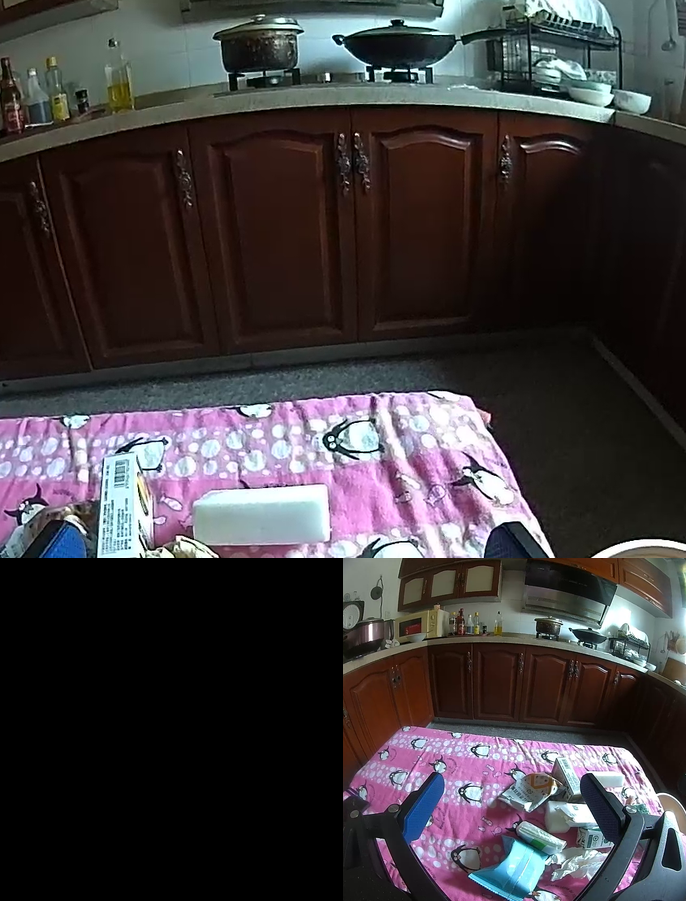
pixel 396,365 depth (from camera) ... 1.49 meters
front-most of pixel 382,191, pixel 549,62 ... Pixel 382,191
direct distance pixel 382,191–pixel 20,541 ... 1.17 meters
pixel 173,397 depth from viewpoint ... 1.34 meters
